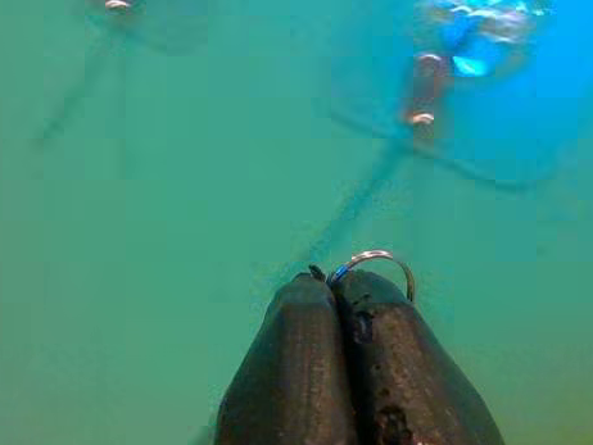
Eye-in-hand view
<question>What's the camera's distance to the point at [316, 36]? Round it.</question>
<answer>approx. 13 centimeters</answer>
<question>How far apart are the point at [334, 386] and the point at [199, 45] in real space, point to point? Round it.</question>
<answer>approx. 11 centimeters</answer>
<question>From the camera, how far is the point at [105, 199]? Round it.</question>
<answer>approx. 15 centimeters</answer>
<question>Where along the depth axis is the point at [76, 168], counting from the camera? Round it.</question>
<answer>approx. 16 centimeters</answer>
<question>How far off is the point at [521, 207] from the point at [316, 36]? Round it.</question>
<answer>approx. 6 centimeters</answer>
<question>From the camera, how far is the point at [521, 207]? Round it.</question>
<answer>approx. 12 centimeters</answer>
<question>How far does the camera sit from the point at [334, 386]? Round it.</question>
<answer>approx. 6 centimeters</answer>
